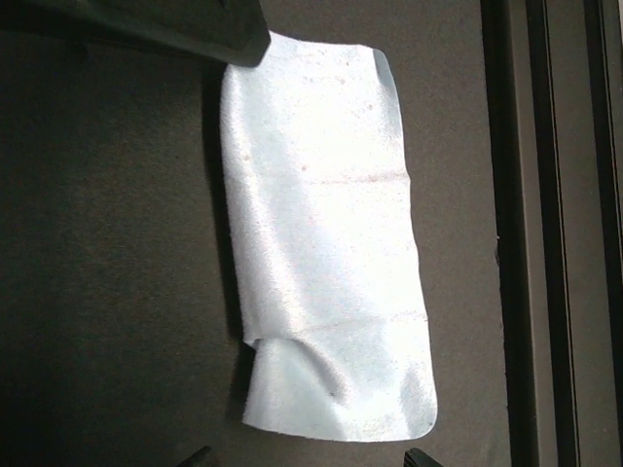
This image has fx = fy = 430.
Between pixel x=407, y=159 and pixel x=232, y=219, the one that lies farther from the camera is pixel x=407, y=159.
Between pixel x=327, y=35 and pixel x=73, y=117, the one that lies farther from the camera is pixel x=327, y=35.
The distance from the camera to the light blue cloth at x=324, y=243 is 14cm.
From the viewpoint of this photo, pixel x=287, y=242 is 13cm away.
